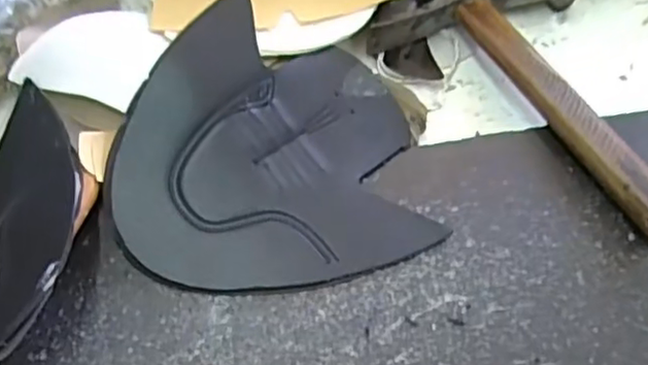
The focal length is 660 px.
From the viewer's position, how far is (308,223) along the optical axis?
0.366 metres

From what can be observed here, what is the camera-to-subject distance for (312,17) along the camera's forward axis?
0.425 metres

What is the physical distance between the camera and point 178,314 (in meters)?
0.337

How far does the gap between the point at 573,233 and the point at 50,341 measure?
0.284m

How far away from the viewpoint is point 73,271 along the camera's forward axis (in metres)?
0.349

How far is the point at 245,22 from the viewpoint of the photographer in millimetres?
406

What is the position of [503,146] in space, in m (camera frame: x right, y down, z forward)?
(0.105, -0.021, 0.401)

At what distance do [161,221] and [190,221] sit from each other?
0.62 inches

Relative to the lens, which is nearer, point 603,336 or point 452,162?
point 603,336

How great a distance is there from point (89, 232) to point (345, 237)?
0.467ft

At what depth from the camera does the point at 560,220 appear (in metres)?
0.373

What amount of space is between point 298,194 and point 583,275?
0.158 m

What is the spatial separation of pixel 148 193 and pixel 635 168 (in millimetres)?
264

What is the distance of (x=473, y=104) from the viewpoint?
0.436 meters

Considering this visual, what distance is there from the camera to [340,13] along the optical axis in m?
0.430

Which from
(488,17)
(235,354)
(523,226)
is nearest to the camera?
(235,354)

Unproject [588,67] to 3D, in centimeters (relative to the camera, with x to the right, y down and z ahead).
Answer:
(17.4, -7.5, 45.5)

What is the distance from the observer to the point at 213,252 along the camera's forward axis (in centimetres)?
35.5

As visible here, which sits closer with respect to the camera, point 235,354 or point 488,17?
point 235,354

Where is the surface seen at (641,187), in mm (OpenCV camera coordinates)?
(167, 3, 361)

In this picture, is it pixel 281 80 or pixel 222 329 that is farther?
pixel 281 80

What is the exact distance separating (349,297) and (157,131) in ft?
0.472

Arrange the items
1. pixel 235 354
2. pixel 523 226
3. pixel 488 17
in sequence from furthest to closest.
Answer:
pixel 488 17 → pixel 523 226 → pixel 235 354
